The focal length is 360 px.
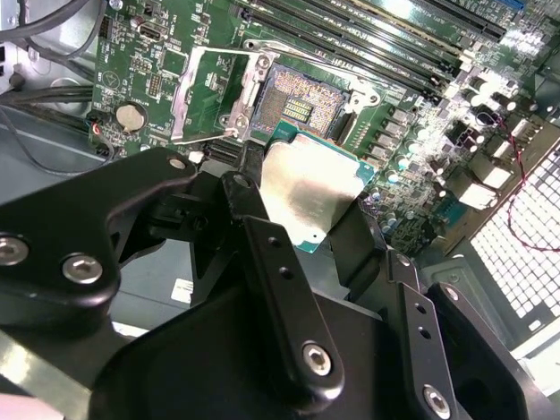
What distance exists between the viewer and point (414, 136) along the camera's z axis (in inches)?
10.65

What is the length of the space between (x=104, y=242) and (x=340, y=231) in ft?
0.335

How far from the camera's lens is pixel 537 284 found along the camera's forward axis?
8.54 inches

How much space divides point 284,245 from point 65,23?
0.255 metres

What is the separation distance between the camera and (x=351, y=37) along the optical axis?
8.99 inches

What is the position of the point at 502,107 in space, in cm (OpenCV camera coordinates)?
(16.1, -7.4, 25.3)

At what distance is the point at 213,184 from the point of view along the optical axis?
115 millimetres

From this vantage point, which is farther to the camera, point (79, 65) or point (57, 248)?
point (79, 65)

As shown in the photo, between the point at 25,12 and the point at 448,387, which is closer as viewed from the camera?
the point at 448,387

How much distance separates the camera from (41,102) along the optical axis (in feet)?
0.882

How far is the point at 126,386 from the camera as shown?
5.4 centimetres

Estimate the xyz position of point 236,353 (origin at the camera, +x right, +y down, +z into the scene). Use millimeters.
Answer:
(-8, 27, 66)

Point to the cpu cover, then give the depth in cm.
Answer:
[181, 96], 19.6 cm

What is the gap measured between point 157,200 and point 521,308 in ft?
0.763

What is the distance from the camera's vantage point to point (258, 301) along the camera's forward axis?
0.074 m

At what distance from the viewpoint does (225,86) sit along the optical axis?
25.0 cm

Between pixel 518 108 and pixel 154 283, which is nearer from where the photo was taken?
pixel 154 283

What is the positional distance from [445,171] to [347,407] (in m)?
0.262
